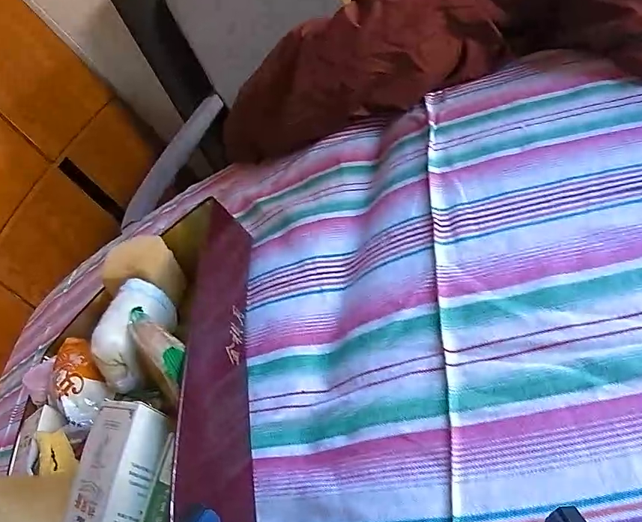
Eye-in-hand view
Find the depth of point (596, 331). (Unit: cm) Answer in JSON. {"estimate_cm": 16.8}
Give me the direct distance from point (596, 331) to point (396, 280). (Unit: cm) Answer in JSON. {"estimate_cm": 11.3}
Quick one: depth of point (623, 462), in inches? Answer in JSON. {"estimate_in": 5.0}
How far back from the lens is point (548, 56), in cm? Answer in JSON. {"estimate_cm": 34.5}
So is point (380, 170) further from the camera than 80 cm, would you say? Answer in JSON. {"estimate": false}
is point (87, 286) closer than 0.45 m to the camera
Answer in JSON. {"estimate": false}
